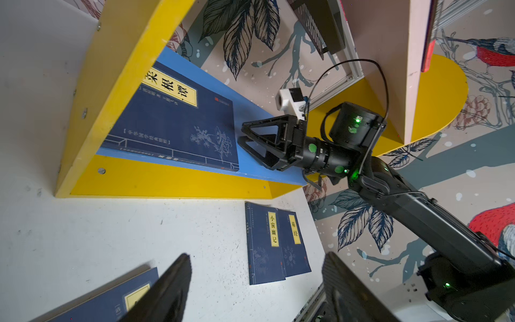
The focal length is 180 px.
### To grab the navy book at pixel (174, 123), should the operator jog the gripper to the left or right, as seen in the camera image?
left

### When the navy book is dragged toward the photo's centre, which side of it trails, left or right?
left

